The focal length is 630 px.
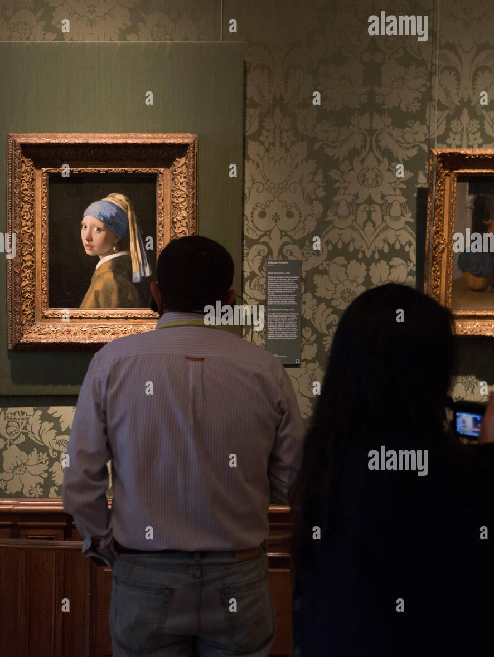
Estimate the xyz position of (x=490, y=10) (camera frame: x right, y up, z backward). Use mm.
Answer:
(1172, 1527, -3113)

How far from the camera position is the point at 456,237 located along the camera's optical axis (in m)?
3.06

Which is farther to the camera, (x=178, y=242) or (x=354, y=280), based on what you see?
(x=354, y=280)

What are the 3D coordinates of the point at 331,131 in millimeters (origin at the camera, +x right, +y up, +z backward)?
(406, 946, -3085)

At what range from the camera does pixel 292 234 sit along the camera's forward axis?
309cm

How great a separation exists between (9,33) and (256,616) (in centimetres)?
282

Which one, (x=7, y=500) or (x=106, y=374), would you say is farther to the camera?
(x=7, y=500)

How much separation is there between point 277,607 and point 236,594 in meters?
1.54

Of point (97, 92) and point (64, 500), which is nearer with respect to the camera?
point (64, 500)

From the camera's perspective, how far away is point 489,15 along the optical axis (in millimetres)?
3112

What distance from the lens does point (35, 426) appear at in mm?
3049

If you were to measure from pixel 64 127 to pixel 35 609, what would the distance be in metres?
2.28

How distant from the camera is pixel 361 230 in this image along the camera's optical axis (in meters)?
3.10

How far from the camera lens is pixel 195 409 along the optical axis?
1.60m

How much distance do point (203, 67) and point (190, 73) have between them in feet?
0.22

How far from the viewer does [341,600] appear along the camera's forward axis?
1083 millimetres

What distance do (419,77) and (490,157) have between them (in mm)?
523

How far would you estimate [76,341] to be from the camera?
297cm

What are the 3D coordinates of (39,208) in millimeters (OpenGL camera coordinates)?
(-981, 567, -2998)

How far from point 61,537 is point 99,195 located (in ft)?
5.37

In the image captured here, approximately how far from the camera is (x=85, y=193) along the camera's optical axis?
119 inches
